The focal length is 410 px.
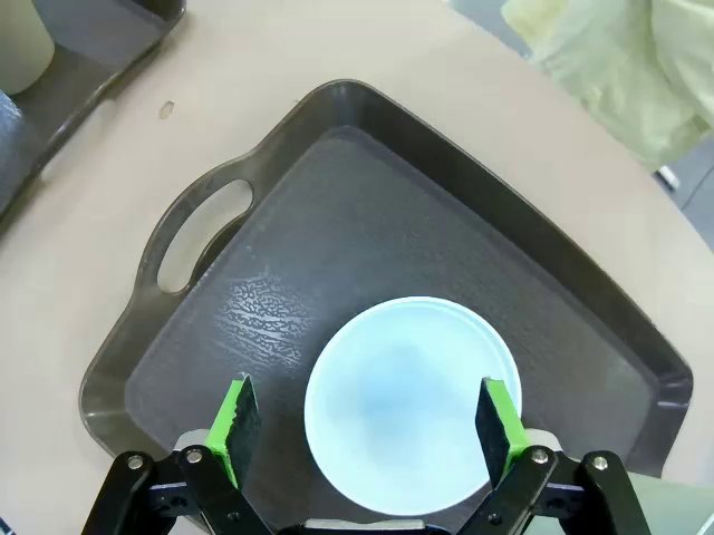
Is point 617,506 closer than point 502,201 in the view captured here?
Yes

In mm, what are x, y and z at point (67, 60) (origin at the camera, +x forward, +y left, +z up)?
(246, 254, 186)

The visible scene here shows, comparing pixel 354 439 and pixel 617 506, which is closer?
pixel 617 506

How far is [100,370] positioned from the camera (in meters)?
0.205

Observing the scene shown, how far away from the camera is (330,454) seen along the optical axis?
183 millimetres

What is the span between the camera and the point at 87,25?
10.00 inches

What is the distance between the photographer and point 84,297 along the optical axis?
228mm

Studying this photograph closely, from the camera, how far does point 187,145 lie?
25.4cm

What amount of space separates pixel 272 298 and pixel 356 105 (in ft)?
0.453

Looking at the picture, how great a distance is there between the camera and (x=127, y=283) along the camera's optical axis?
0.769 feet

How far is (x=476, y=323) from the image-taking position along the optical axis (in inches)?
7.89

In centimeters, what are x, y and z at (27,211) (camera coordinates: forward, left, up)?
(23.0, 25.4, 5.0)

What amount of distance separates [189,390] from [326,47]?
0.868 feet

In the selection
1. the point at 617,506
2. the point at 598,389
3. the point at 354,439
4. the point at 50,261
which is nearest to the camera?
the point at 617,506

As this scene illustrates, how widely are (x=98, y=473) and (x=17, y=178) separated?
0.229 meters

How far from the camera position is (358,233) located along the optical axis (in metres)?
0.255

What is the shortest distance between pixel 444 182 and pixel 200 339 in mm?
187

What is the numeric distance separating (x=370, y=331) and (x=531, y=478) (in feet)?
0.400

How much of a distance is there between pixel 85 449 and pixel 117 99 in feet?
0.846

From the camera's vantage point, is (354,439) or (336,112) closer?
(354,439)

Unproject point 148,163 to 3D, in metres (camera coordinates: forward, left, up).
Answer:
(0.248, 0.148, 0.079)

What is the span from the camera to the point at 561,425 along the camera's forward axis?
0.253 m

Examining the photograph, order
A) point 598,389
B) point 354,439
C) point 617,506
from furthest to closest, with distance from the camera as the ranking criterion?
1. point 598,389
2. point 354,439
3. point 617,506
